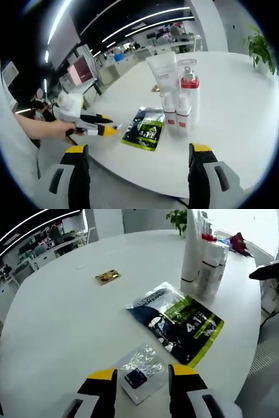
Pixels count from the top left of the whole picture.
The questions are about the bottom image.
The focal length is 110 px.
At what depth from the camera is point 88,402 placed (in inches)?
1.93

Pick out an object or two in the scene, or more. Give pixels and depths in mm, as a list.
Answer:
- round white bench (59, 324): 197 mm

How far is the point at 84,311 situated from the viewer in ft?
0.712

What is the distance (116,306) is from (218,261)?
212 millimetres

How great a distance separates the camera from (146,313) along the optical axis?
0.197m

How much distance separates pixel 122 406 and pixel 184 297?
214 mm

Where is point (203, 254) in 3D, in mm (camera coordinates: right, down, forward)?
(112, -103, 158)

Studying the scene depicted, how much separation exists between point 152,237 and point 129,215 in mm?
2830

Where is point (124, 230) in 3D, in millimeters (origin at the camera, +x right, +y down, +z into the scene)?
(-450, -2561, 2855)

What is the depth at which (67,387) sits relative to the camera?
11.5cm

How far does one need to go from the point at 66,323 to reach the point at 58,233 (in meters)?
4.113

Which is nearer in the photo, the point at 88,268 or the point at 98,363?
the point at 98,363

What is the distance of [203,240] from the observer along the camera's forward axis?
0.525 ft

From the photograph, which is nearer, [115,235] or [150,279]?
[150,279]

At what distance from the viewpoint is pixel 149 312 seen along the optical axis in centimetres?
19.8

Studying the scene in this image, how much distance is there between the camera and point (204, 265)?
0.166m

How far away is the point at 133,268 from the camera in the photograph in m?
0.327

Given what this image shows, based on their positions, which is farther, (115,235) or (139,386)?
(115,235)
